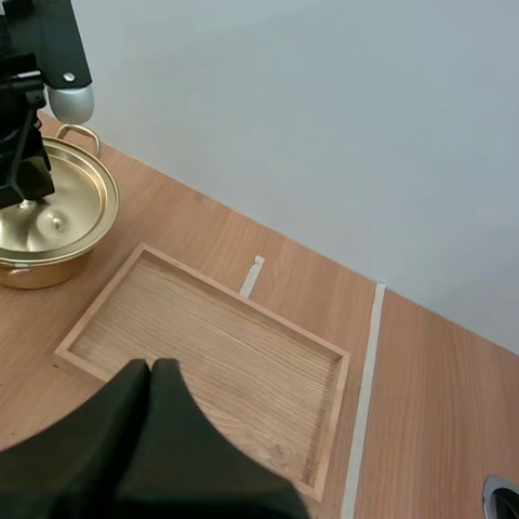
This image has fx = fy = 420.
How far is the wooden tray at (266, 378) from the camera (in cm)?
40.1
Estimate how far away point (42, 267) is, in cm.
38.1
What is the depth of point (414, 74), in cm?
38.1
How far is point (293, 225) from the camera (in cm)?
55.8
